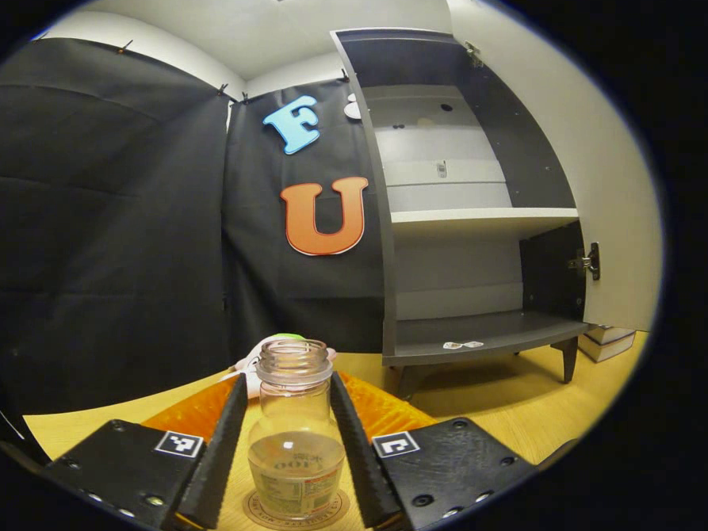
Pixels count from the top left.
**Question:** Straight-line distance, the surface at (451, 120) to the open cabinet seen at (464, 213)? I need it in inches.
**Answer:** 20.6 in.

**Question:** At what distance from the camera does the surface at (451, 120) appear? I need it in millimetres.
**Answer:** 590 mm.

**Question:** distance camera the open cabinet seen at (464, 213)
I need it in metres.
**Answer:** 0.293 m.

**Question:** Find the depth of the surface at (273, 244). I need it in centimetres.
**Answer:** 81.1 cm.

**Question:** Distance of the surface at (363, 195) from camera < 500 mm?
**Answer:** Nope.

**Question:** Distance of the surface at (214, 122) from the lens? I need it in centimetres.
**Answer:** 79.1 cm.

